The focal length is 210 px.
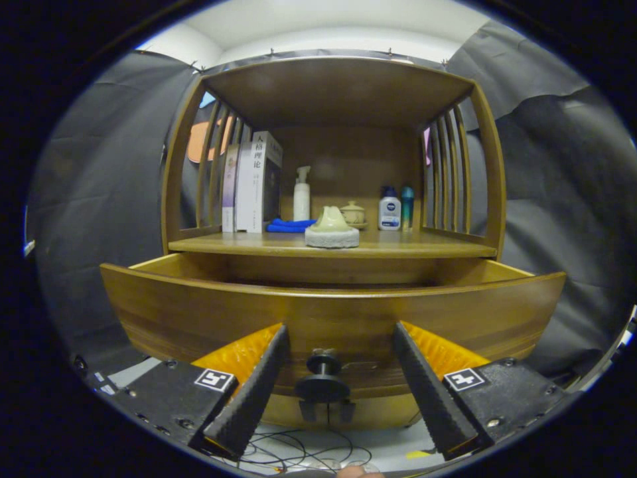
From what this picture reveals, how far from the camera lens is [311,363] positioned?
5.01 inches

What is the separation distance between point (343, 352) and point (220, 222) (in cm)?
44.3

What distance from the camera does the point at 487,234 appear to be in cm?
27.4

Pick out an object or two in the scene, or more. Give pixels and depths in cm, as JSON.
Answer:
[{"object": "drawer", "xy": [338, 312], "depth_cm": 13.6}, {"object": "countertop", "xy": [284, 244], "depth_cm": 29.6}]

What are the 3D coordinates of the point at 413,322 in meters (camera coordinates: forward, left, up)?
(0.133, -0.067, -0.070)

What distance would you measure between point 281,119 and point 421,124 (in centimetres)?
40.1

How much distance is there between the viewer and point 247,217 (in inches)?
18.22

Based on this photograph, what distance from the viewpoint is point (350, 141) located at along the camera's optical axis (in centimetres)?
56.6

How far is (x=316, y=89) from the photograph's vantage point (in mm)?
361

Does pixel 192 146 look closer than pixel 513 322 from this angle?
No

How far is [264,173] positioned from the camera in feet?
1.48

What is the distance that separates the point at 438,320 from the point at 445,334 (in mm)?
20

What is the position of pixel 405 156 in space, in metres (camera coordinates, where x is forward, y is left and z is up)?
(0.559, -0.252, 0.288)

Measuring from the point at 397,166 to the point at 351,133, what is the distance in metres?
0.18

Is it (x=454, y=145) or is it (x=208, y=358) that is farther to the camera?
(x=454, y=145)

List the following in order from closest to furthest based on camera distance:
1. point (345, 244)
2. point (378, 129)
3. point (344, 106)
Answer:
point (345, 244) < point (344, 106) < point (378, 129)

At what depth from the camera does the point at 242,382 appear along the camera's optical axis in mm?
70

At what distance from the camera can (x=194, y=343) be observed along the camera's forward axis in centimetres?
15.1
